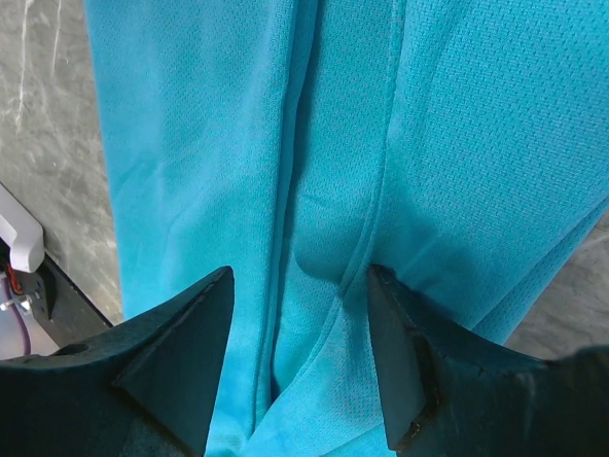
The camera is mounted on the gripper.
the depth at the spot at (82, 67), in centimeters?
Maybe 21.6 cm.
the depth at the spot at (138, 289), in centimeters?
Maybe 25.3 cm.
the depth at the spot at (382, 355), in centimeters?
Maybe 11.3 cm.
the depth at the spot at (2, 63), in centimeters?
Maybe 27.1 cm.
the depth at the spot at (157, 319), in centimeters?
Maybe 9.5 cm.
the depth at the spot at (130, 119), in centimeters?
Maybe 19.4 cm.
